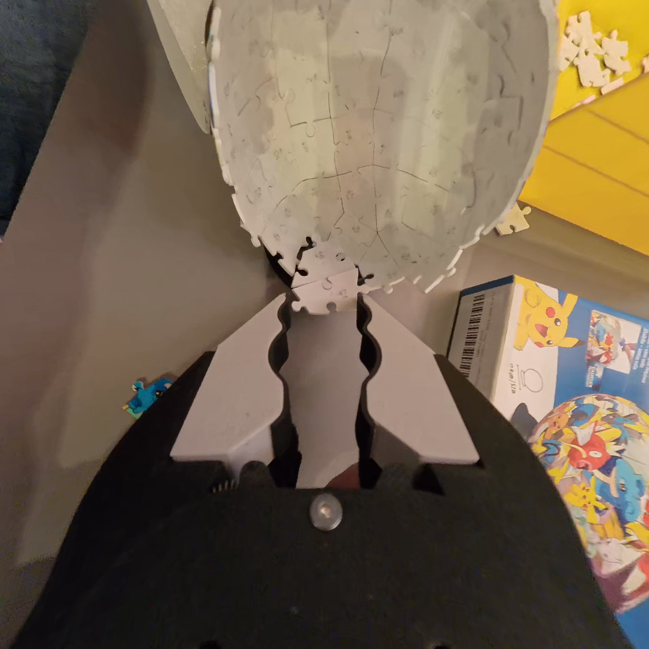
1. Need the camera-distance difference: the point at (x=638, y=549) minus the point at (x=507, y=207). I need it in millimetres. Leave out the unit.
56
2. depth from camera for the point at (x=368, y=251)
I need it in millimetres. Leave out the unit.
175
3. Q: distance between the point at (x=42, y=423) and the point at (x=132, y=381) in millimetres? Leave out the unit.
48
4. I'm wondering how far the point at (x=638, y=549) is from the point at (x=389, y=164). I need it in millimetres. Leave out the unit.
264
